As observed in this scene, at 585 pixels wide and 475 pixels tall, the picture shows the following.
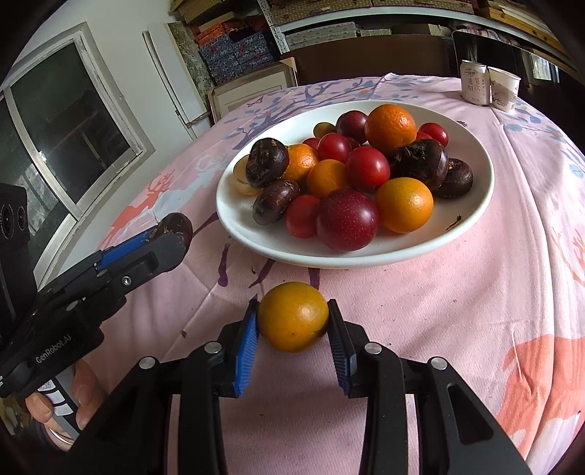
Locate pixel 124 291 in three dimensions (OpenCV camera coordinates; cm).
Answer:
(-8.4, 2.1, 8.6)

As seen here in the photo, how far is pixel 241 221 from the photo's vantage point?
178 millimetres

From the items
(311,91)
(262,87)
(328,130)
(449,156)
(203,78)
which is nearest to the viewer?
(449,156)

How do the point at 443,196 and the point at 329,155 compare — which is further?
the point at 329,155

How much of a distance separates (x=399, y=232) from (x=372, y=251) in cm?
2.2

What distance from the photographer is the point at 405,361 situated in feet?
0.24

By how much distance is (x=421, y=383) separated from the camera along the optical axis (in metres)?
0.06

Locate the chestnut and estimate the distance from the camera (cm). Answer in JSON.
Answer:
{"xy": [177, 225], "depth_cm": 12.1}

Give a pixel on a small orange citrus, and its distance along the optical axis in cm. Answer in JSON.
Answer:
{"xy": [293, 316], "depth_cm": 9.8}

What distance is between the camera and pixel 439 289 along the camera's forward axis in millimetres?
115

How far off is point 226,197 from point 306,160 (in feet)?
0.26

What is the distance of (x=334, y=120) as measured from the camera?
0.26 m

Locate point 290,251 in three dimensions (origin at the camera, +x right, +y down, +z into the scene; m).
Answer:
(-0.003, 0.001, 0.152)

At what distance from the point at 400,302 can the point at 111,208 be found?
4.310ft

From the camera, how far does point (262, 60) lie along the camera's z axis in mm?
1033

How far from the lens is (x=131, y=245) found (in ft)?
0.43

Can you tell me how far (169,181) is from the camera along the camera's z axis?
36.0 cm

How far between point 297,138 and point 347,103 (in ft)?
0.28

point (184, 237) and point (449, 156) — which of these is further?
point (449, 156)
